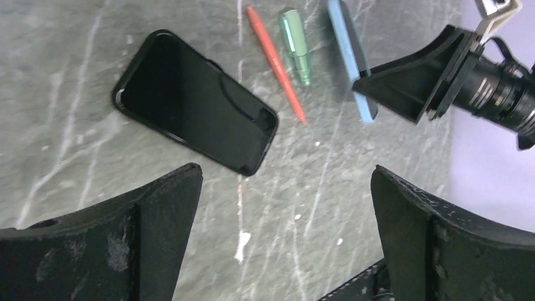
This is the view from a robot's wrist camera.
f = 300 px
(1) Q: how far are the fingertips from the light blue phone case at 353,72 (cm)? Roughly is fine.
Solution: 23 centimetres
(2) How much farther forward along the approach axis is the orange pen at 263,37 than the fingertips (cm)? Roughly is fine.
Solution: 19 centimetres
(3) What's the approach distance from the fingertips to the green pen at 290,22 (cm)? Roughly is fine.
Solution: 22 centimetres
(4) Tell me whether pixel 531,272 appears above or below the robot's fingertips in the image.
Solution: below
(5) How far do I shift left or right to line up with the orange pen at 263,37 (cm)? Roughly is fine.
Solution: left by 3 centimetres
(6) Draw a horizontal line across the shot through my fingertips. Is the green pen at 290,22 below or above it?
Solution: above
